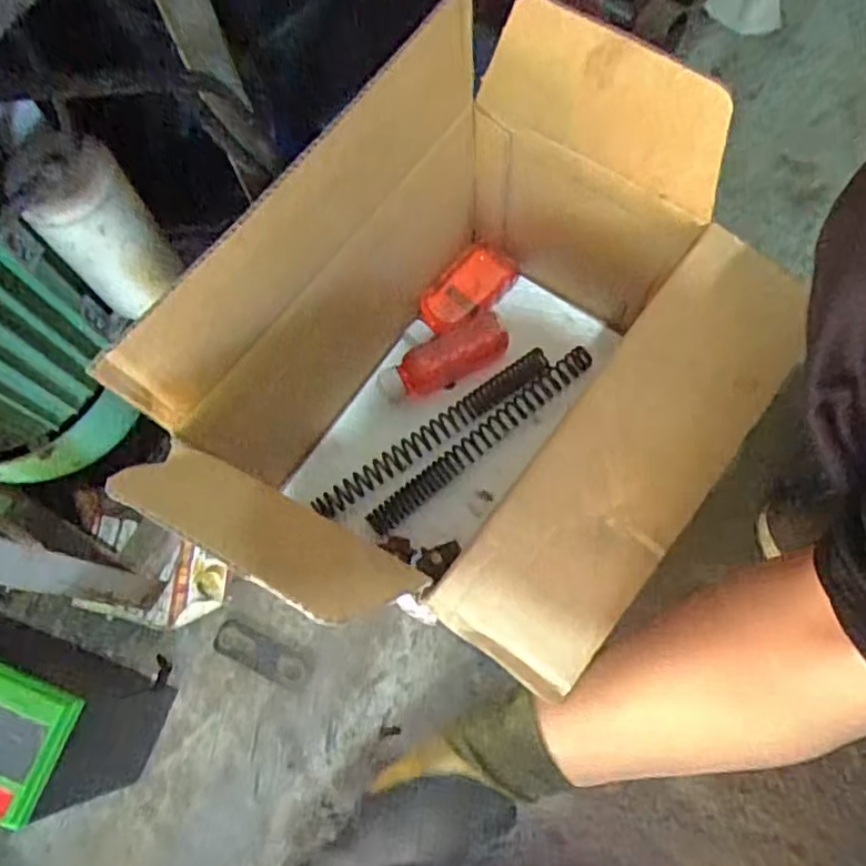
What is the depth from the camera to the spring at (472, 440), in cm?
62.8
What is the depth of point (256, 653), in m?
0.594
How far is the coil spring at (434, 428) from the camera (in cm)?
62.9
